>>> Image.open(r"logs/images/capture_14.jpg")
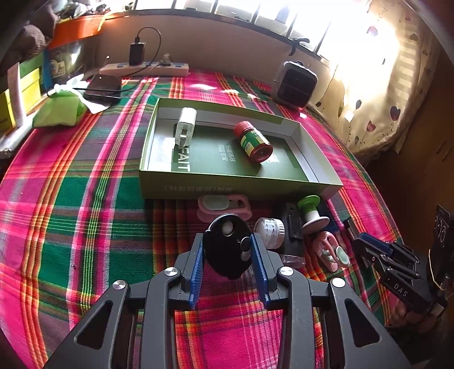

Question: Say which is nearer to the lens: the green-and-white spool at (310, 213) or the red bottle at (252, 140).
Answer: The green-and-white spool

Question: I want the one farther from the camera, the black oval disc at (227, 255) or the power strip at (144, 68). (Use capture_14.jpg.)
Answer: The power strip

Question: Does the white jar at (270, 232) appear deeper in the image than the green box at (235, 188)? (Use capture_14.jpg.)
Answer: Nope

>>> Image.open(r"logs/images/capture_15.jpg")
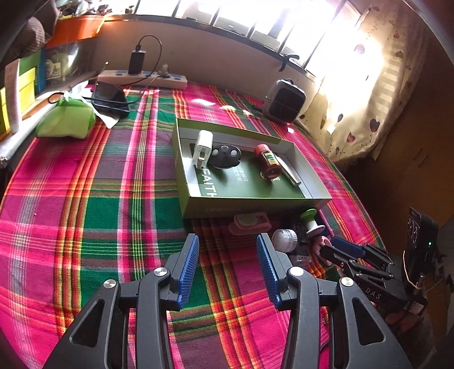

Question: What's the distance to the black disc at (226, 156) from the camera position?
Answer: Approx. 23.8 centimeters

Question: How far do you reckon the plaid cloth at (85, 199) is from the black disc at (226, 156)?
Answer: Approx. 18.7 centimeters

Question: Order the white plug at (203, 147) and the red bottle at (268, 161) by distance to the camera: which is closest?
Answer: The white plug

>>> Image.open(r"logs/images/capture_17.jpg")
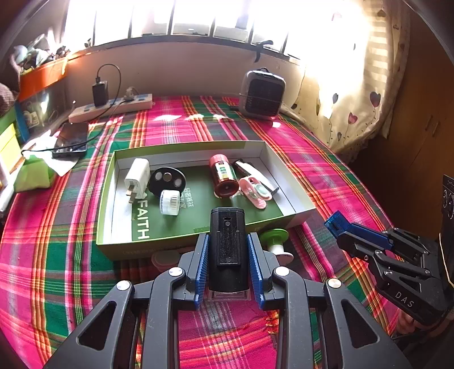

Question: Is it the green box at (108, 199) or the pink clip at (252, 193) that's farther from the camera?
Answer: The pink clip

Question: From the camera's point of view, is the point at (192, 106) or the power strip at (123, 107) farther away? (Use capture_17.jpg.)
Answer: The point at (192, 106)

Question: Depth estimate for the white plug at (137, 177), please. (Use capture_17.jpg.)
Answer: Approx. 18.1 centimeters

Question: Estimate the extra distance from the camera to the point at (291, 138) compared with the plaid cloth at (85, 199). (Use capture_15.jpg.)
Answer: Approx. 32.1 centimeters

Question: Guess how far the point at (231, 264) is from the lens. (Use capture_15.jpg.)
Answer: Approx. 16.3 centimeters

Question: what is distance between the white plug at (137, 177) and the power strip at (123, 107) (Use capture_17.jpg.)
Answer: Approx. 32.4 centimeters

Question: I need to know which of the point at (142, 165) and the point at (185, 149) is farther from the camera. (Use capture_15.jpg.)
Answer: The point at (185, 149)

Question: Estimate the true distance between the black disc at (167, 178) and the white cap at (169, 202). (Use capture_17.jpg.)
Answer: Approx. 3.7 centimeters

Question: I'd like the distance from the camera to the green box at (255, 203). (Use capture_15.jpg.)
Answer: Approx. 18.7 centimeters

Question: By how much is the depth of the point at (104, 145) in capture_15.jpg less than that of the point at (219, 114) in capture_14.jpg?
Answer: 5.0 centimeters

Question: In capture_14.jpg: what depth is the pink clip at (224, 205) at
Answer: Approx. 14.5 centimeters

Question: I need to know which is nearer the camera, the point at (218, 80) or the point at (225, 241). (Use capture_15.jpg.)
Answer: The point at (225, 241)

